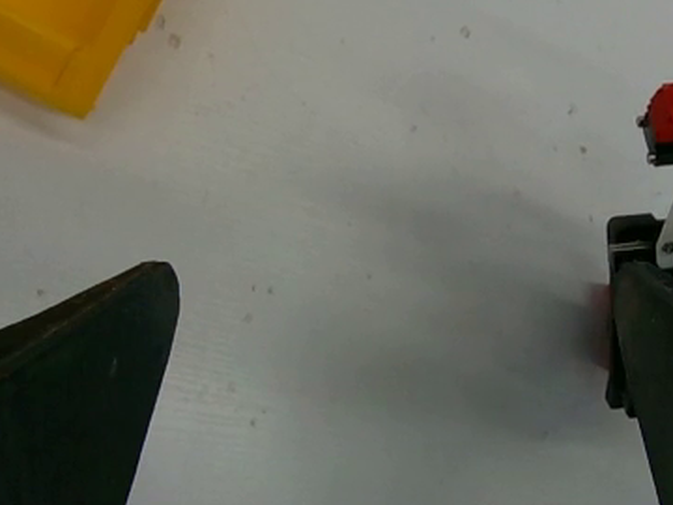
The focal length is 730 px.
1. What's the distance to the spot at pixel (672, 356) from the camera position?
I'd say 112 millimeters.
2. Which of the two, the spot at pixel (36, 259) or the spot at pixel (45, 389), is further from the camera?
The spot at pixel (36, 259), by depth.
3. the camera and the spot at pixel (81, 477) less than 300 millimeters apart?
Yes
4. Depth to the spot at pixel (365, 444), please.
Depth: 347 millimeters.
5. In this picture, how far from the camera is the spot at pixel (645, 55)?
Close to 509 millimeters.
6. the depth at the spot at pixel (634, 186)?
That's 471 millimeters.
